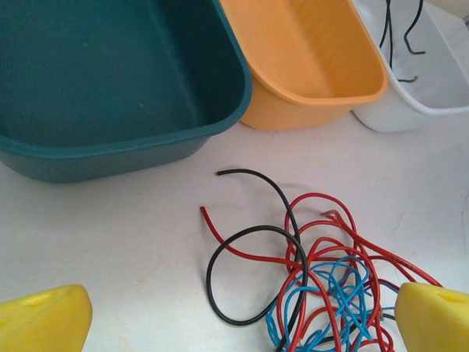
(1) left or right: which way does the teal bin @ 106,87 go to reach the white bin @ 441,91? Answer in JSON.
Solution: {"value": "right"}
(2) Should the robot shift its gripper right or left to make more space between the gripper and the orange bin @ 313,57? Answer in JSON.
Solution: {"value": "left"}
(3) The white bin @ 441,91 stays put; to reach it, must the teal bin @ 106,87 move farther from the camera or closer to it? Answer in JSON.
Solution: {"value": "farther"}
